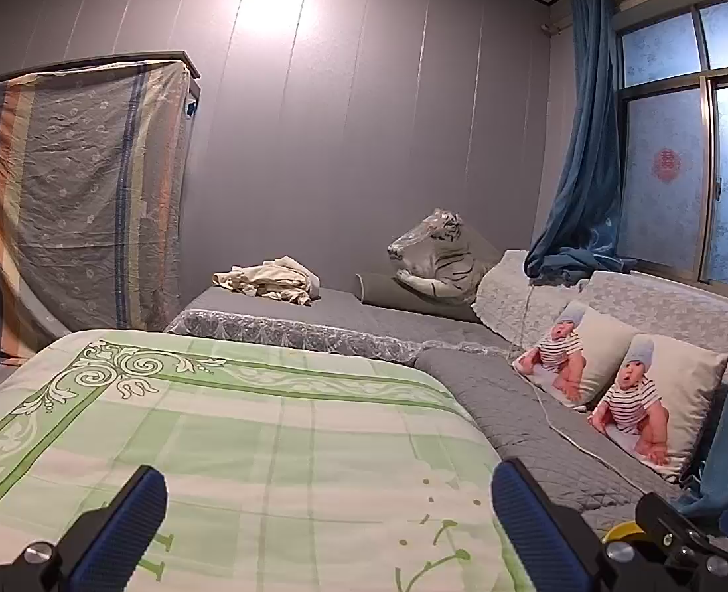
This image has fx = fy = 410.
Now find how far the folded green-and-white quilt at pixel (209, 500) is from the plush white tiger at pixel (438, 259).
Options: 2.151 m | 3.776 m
2.151 m
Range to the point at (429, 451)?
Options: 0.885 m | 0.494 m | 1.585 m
0.494 m
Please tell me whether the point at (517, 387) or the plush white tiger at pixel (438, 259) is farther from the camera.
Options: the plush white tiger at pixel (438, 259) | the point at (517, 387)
the plush white tiger at pixel (438, 259)
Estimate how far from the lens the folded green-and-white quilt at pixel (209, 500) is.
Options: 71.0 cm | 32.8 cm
32.8 cm
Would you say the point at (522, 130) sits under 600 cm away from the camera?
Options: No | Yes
Yes
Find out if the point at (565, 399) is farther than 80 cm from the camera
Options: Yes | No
Yes
